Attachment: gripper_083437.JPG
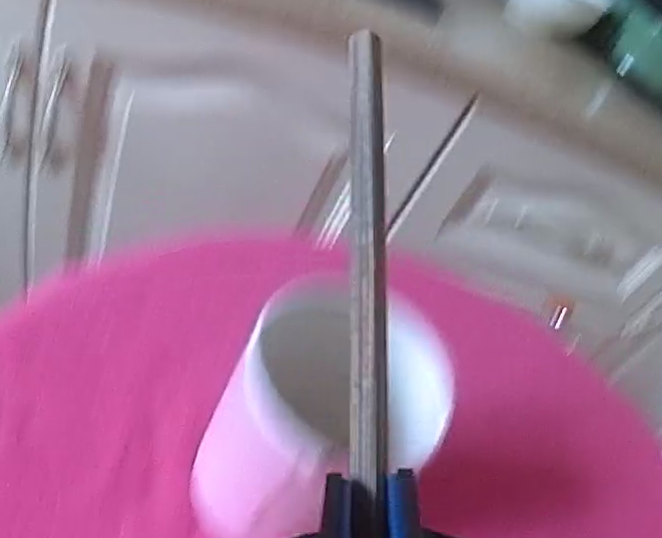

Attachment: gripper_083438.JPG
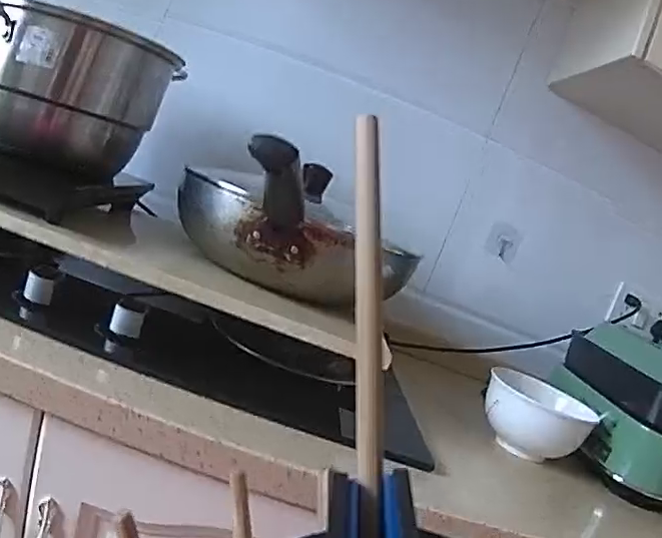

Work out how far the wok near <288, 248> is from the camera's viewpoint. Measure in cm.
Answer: around 62.2 centimetres
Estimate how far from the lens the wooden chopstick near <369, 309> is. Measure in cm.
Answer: around 13.9 centimetres
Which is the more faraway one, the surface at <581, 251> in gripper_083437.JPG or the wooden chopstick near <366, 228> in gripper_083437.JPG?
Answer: the surface at <581, 251> in gripper_083437.JPG
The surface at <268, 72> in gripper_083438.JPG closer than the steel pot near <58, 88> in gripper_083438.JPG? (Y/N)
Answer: N
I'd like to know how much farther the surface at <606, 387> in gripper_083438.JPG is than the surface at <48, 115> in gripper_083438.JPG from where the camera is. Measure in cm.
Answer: around 12.5 centimetres
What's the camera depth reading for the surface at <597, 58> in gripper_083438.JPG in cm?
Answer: around 80.5 centimetres
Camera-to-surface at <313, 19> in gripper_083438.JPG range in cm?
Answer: around 98.9 centimetres
